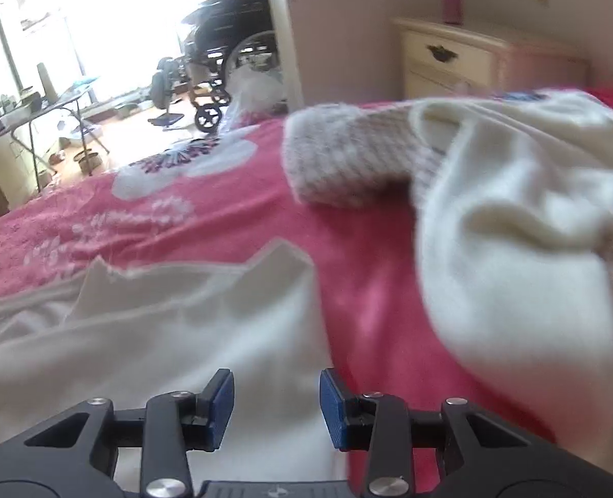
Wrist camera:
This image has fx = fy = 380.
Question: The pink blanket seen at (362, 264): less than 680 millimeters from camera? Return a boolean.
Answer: True

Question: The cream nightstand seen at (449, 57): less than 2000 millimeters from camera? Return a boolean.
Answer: True

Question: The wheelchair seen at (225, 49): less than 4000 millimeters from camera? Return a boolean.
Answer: True

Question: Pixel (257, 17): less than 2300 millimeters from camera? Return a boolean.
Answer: True

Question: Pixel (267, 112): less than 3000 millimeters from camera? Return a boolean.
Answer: True

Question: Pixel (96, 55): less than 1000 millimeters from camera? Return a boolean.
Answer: False

